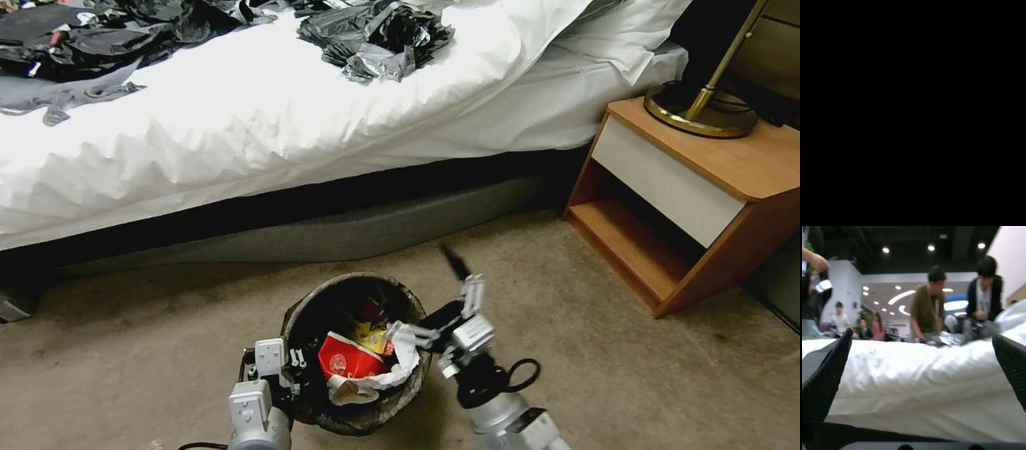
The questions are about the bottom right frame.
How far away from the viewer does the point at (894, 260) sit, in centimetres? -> 484.0 cm
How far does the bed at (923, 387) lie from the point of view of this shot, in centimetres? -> 47.3 cm
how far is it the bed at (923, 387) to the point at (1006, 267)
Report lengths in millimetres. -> 2351 mm
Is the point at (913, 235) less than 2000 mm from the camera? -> Nope
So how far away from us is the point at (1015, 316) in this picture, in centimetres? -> 65.6 cm
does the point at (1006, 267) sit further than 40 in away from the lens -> Yep
